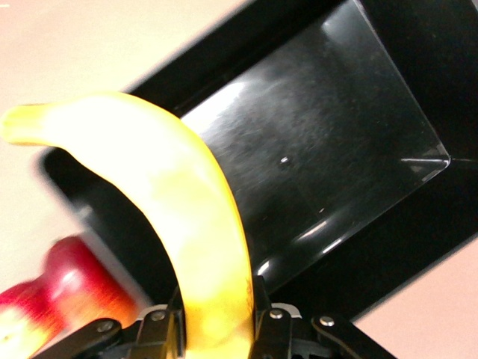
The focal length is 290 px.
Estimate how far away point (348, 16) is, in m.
0.29
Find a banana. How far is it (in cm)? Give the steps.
Position in the image: (172, 218)
Edge pixels: (69, 101), (252, 310)
Apparent size = √((252 − 69)² + (310 − 101)²) = 278 px
Real size ≈ 11.5 cm
Depth = focal length × real size / apparent size = 290 × 11.5 / 278 = 12.0 cm
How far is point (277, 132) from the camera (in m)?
0.30
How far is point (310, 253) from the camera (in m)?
0.32
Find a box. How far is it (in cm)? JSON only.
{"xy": [328, 164], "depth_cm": 30.9}
